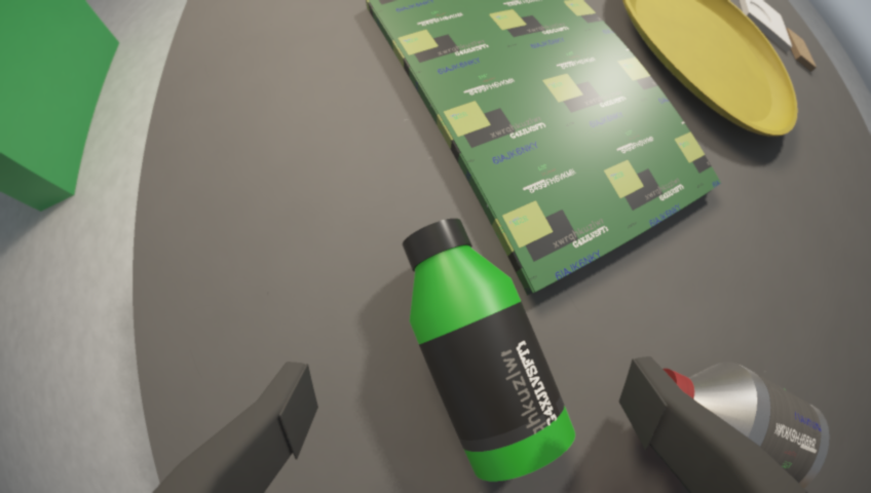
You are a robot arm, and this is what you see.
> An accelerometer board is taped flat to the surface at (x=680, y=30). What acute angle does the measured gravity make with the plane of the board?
90 deg
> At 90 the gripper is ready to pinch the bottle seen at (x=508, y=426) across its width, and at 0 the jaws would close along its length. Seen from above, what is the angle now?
67 deg
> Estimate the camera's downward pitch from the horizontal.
75 deg
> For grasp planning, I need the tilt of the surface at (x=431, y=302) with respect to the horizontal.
43 deg
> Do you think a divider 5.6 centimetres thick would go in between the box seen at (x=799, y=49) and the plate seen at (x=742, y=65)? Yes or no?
yes
